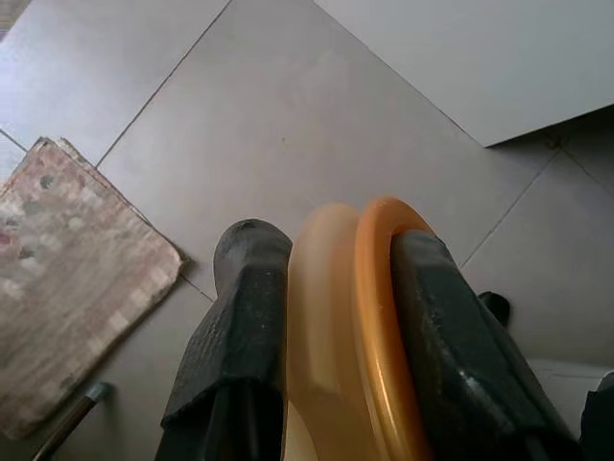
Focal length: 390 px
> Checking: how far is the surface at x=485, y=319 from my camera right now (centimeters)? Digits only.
6.1
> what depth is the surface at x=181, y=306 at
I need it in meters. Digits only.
0.652
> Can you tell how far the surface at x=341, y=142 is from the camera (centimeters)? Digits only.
64.9
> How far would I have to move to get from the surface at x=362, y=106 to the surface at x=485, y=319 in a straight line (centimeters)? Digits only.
62.8
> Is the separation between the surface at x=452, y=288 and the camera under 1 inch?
no
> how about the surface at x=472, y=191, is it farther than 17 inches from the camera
yes
